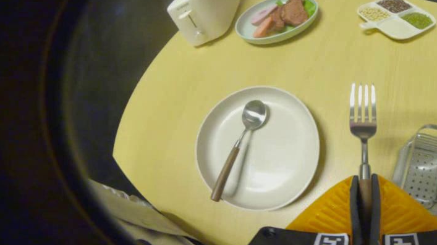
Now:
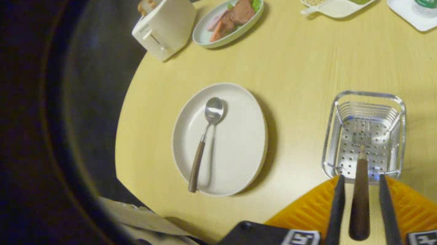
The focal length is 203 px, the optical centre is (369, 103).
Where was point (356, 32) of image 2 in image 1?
[414, 57]
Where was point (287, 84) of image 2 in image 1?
[341, 100]
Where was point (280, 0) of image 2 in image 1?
[334, 7]
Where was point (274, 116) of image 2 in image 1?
[325, 133]
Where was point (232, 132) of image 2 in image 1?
[273, 142]
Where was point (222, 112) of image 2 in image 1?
[264, 118]
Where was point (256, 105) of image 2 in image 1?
[309, 118]
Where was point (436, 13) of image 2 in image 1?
out of view
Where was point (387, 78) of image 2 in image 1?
out of view
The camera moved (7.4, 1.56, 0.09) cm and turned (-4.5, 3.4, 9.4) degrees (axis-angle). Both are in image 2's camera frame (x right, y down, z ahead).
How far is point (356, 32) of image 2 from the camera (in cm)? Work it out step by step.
Same point in image 1: (414, 57)
Lens distortion: too large to triangulate
Depth by eye ≈ 39.2 cm
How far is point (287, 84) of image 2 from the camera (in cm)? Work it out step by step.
Same point in image 1: (341, 100)
Lens distortion: too large to triangulate
Depth by eye ≈ 33.4 cm
